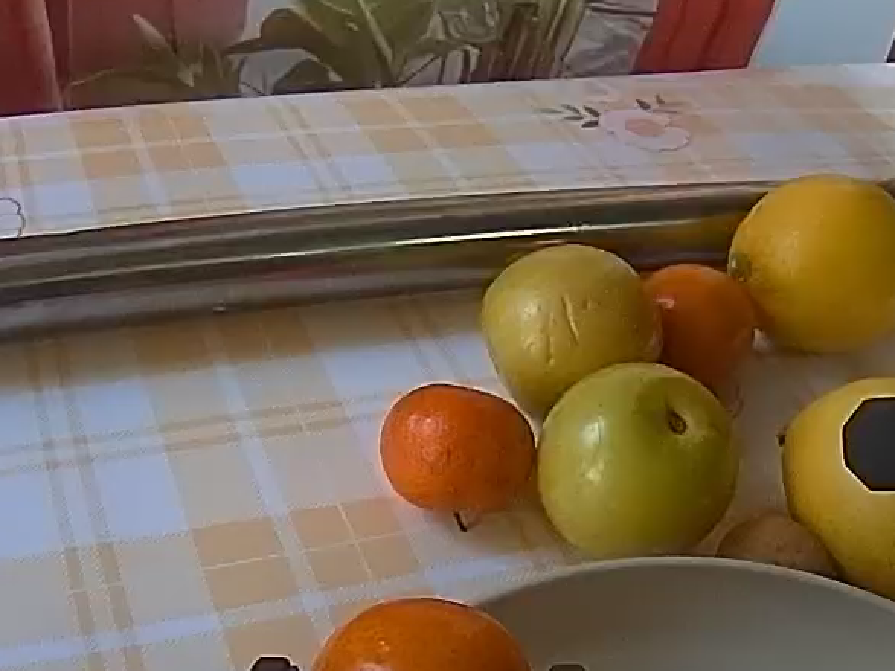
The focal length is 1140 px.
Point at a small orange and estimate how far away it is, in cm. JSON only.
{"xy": [453, 449], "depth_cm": 25.8}
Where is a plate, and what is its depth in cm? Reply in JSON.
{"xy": [810, 668], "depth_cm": 23.5}
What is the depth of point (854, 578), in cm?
25.3
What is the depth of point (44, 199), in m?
0.35
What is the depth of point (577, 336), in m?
0.28
